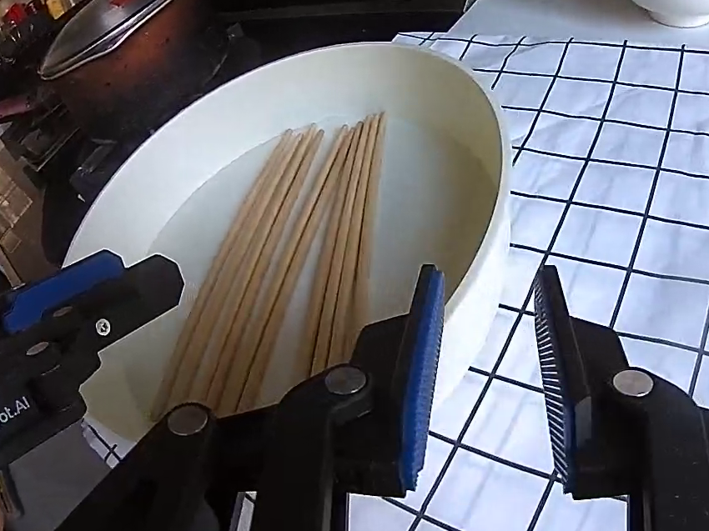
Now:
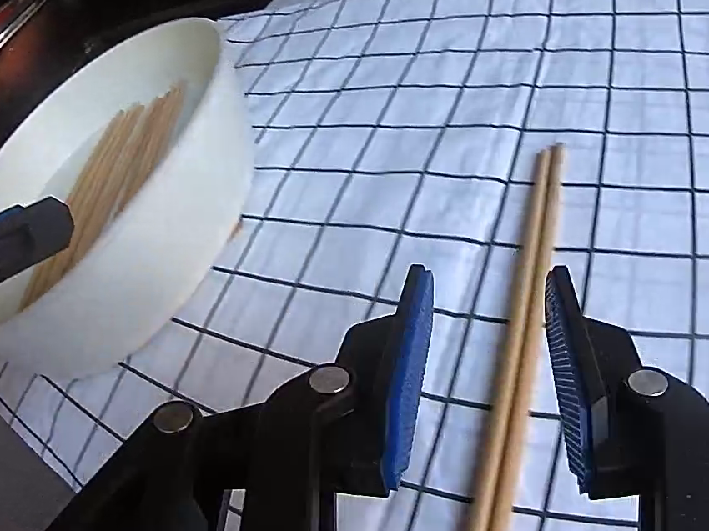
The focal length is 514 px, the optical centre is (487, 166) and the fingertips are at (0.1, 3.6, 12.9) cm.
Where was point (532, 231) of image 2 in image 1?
out of view
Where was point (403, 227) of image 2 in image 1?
[702, 346]
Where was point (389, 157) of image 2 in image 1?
[669, 258]
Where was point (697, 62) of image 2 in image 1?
out of view
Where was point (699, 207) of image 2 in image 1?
out of view
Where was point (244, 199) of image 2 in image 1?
[501, 283]
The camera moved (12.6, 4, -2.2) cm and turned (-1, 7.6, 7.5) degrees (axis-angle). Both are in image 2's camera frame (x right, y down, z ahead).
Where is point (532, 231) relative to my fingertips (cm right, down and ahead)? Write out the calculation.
Same point in image 1: out of view, so can't triangulate
Depth ≈ 23.6 cm
Right of the camera = (x - centre x) × depth / focal length = (532 - 487) × 23.6 / 514 = 2.1 cm
Down from the camera = (y - centre y) × depth / focal length = (231 - 166) × 23.6 / 514 = 3.0 cm
From the fingertips = (right, down, depth) - fingertips = (2.1, 3.0, 23.6) - (0.1, 3.6, 12.9) = (2.0, -0.6, 10.7) cm
Would the fingertips close on that exact spot? no
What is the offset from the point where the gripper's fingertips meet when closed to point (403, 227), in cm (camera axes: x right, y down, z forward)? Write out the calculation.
Same point in image 1: (702, 346)
Lens distortion: too large to triangulate
Depth ≈ 25.6 cm
Right of the camera = (x - centre x) × depth / focal length = (403 - 487) × 25.6 / 514 = -4.2 cm
Down from the camera = (y - centre y) × depth / focal length = (227 - 166) × 25.6 / 514 = 3.0 cm
From the fingertips = (right, down, depth) - fingertips = (-4.2, 3.0, 25.6) - (0.1, 3.6, 12.9) = (-4.3, -0.6, 12.7) cm
Would the fingertips close on that exact spot? no
